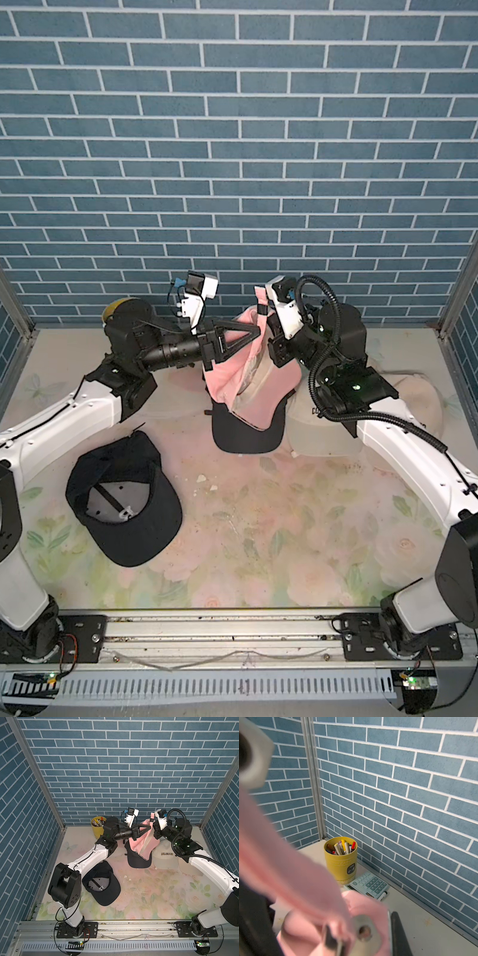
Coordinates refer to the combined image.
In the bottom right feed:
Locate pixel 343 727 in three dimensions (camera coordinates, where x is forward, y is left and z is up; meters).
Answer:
(0.515, 0.049, 0.365)

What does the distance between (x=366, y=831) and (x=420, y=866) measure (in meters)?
0.271

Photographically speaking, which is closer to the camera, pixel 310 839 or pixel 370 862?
pixel 370 862

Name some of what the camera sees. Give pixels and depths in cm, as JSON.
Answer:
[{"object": "calculator", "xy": [369, 883], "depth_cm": 54.0}]

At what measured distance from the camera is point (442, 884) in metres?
0.412

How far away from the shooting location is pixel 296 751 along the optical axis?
659 mm

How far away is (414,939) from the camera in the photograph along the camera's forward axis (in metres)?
0.385

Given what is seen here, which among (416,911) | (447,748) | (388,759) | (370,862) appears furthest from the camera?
(370,862)

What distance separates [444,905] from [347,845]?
42.1cm

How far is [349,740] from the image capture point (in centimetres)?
51.2

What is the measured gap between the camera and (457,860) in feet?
1.156

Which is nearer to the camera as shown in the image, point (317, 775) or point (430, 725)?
point (430, 725)

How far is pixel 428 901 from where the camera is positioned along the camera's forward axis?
0.476 m

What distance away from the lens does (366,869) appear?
2.063ft

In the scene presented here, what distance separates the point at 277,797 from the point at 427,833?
0.648m

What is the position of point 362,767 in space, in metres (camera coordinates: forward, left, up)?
(0.508, -0.019, 0.236)

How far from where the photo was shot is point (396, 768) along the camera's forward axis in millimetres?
408

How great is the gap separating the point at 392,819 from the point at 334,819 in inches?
15.01
